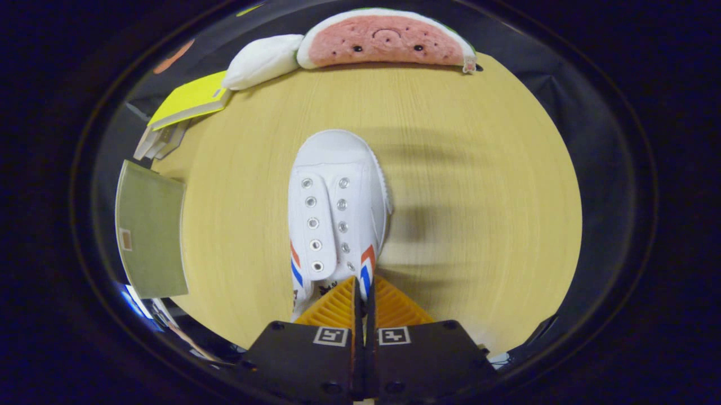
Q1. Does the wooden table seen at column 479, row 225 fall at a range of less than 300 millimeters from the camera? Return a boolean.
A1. True

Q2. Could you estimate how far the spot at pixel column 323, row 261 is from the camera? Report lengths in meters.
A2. 0.137 meters

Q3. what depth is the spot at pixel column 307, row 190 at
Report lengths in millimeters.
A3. 144 millimeters

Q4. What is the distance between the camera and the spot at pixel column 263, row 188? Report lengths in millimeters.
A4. 196 millimeters

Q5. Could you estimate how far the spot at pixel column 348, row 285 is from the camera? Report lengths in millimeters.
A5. 130 millimeters

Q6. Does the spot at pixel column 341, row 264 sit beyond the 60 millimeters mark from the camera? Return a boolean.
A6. True

